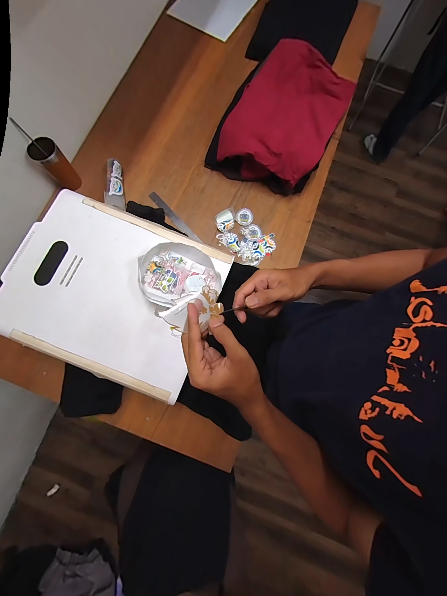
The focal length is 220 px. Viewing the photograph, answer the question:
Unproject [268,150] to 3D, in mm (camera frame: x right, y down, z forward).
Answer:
(143, -470, 710)

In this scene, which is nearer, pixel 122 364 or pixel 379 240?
pixel 122 364

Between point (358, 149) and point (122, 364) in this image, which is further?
point (358, 149)

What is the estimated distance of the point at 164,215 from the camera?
770 mm

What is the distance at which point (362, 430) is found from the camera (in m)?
0.24

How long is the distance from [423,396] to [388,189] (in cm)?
209.6

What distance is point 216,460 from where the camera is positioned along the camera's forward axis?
63.7 centimetres

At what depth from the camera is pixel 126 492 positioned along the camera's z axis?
83.8 cm

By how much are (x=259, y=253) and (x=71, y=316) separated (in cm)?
57.8

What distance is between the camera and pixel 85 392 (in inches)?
24.86

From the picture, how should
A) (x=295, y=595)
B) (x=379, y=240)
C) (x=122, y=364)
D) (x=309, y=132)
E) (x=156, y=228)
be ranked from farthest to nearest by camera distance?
(x=379, y=240) > (x=295, y=595) > (x=309, y=132) > (x=156, y=228) > (x=122, y=364)

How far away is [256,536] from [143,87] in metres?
2.25

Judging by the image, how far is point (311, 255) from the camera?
5.334 feet

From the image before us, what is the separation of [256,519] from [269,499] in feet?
0.40

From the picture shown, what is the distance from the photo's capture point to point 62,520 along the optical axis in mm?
1257

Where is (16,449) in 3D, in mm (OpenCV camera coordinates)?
(-1224, 900, 1318)

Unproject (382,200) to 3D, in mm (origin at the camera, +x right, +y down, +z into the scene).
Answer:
(1235, -761, 1729)

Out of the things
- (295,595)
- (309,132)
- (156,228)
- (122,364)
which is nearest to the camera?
(122,364)

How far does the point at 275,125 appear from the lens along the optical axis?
2.439ft

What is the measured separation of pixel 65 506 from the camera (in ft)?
4.19

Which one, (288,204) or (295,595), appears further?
(295,595)

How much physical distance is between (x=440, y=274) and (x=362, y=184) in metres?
1.90

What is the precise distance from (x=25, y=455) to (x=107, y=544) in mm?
698
